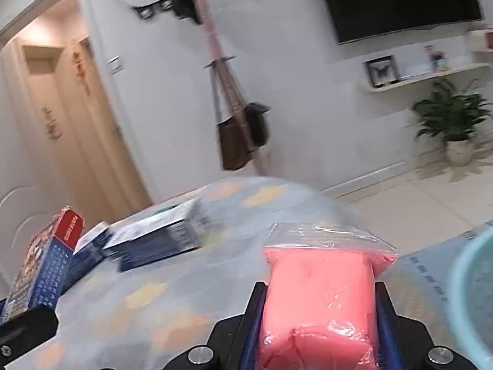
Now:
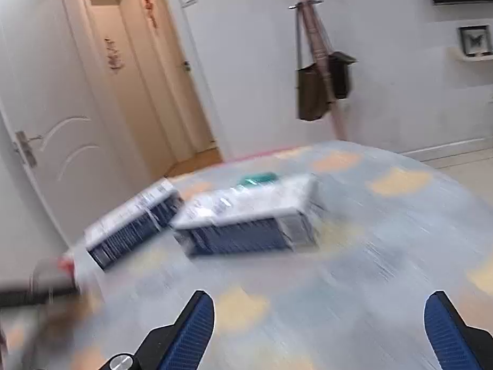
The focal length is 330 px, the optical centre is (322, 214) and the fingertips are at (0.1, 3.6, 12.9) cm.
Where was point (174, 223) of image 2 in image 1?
[104, 249]
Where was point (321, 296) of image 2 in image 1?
[199, 273]
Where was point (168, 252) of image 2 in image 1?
[105, 272]
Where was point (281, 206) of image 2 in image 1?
[173, 221]
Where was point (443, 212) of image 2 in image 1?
[287, 208]
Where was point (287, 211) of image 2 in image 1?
[176, 222]
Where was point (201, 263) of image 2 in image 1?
[127, 273]
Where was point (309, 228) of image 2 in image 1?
[194, 233]
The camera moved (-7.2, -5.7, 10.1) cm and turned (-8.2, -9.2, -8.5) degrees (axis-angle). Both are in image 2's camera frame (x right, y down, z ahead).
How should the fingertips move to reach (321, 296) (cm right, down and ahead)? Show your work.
Same point in image 1: (199, 273)
Lens distortion: small
Corrected for the turn = (199, 273) rotated by (8.2, 9.2, 8.5) degrees = (254, 210)
Parallax in y = 210 − 296 = -86 px
Pixels from centre = 210 − 214 = -4 px
Depth = (focal length × move down − pixels from centre × move ahead) ÷ parallax = (330 × (-5.7) − (-4) × 10.1) ÷ (-86) = (-1881 − (-40.4)) ÷ (-86) = -1840.6 ÷ (-86) = 21.4 cm
Right of the camera = (x − centre x) × depth ÷ focal length = (321 − 322) × 21.4 ÷ 330 = -0.1 cm
Down from the camera = (y − centre y) × depth ÷ focal length = (296 − 214) × 21.4 ÷ 330 = 5.3 cm
Offset = (right, down, depth) − fingertips = (-0.1, 5.3, 21.4) − (0.1, 3.6, 12.9) = (-0.2, 1.7, 8.5) cm
Between the fingers? no
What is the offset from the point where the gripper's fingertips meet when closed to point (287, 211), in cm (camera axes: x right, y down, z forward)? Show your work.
Same point in image 1: (176, 222)
Lens distortion: large, but it has little effect on this depth
Corrected for the turn = (176, 222) rotated by (8.2, 9.2, 8.5) degrees = (238, 159)
Parallax in y = 159 − 211 = -52 px
Pixels from centre = 159 − 214 = -55 px
Depth = (focal length × move down − pixels from centre × move ahead) ÷ parallax = (330 × (-5.7) − (-55) × 10.1) ÷ (-52) = (-1881 − (-555.5)) ÷ (-52) = -1325.5 ÷ (-52) = 25.5 cm
Right of the camera = (x − centre x) × depth ÷ focal length = (287 − 322) × 25.5 ÷ 330 = -2.7 cm
Down from the camera = (y − centre y) × depth ÷ focal length = (211 − 214) × 25.5 ÷ 330 = -0.2 cm
Offset = (right, down, depth) − fingertips = (-2.7, -0.2, 25.5) − (0.1, 3.6, 12.9) = (-2.8, -3.8, 12.6) cm
Between the fingers? no
